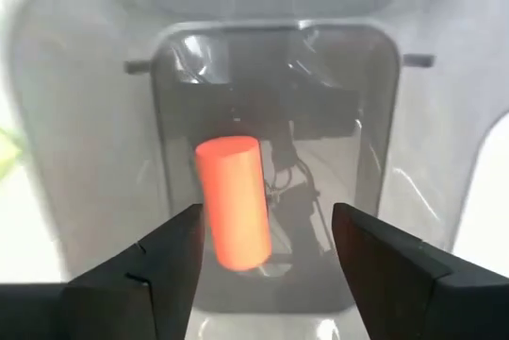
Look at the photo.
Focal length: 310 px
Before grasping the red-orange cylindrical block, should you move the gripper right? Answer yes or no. No.
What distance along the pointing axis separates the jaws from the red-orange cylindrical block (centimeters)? 2.2 centimetres.
